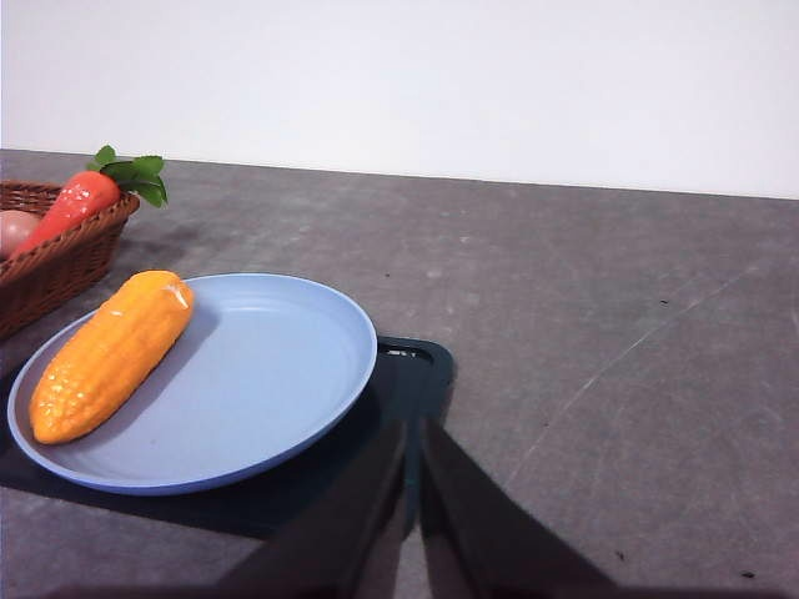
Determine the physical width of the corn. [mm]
44
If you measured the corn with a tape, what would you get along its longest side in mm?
128
